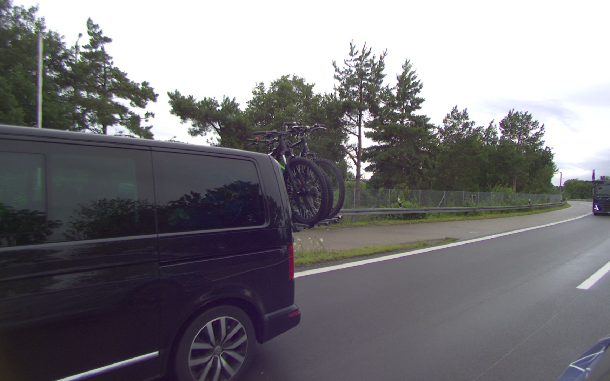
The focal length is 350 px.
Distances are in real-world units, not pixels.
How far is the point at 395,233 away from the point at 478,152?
24.6 meters

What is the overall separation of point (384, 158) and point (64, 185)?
25108 mm

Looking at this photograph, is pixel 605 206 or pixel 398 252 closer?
pixel 398 252

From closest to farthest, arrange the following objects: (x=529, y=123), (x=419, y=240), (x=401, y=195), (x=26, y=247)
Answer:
(x=26, y=247) → (x=419, y=240) → (x=401, y=195) → (x=529, y=123)

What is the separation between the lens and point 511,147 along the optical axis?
40009mm

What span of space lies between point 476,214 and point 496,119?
73.6 ft

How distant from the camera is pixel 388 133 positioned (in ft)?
88.1

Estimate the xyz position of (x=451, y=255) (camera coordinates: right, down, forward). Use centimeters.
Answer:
(376, 160, 898)

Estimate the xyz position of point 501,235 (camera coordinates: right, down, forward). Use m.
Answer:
(7.63, 1.69, 13.60)

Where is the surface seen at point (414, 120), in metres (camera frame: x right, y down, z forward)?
(9.19, -5.61, 29.36)

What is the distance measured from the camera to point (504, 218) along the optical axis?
77.3ft

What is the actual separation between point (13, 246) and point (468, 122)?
1476 inches

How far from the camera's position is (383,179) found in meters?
26.7

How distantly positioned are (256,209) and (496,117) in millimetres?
47071

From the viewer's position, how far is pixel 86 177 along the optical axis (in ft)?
7.03

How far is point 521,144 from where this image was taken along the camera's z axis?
150 feet

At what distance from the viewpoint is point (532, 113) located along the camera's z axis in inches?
1775

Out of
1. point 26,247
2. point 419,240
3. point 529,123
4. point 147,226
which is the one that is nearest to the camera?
point 26,247

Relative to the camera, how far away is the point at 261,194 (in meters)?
2.82

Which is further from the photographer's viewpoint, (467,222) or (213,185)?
(467,222)

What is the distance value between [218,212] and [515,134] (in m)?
51.8

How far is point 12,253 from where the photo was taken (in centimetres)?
184

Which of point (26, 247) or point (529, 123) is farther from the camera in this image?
point (529, 123)
